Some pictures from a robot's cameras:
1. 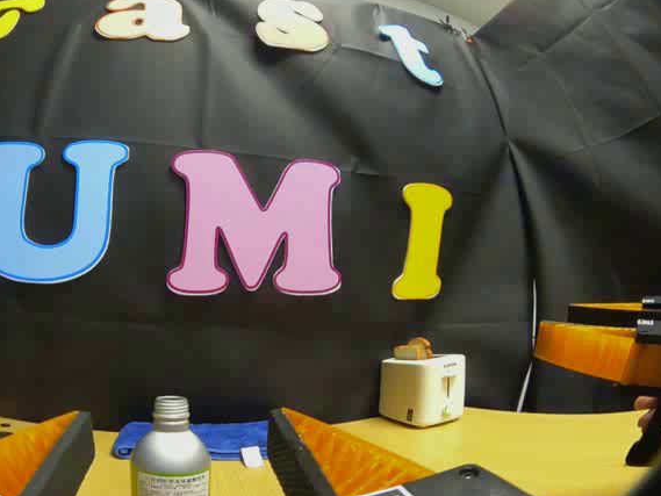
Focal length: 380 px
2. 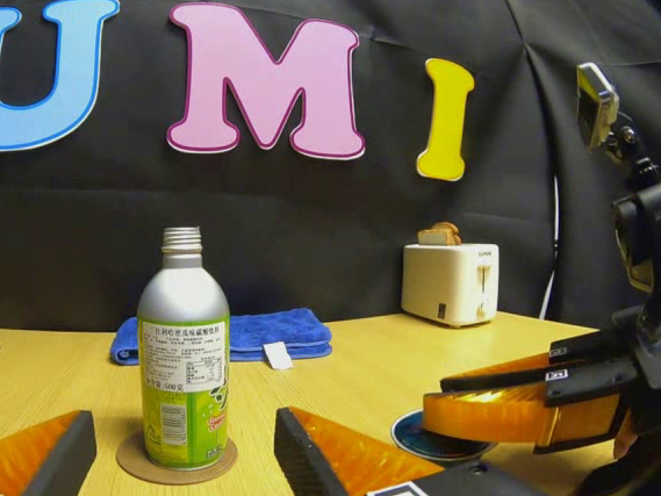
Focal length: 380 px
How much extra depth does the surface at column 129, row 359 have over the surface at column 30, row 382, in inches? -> 4.7
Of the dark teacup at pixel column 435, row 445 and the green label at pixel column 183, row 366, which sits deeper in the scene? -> dark teacup
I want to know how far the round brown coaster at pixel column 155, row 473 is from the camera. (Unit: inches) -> 7.6
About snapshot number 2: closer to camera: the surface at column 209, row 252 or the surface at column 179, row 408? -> surface at column 179, row 408
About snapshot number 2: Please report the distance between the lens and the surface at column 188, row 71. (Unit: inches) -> 20.8
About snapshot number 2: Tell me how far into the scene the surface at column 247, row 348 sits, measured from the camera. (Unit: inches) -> 18.6
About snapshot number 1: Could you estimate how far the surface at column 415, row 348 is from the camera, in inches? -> 29.6
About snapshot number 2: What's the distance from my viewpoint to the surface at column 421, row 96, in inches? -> 29.5
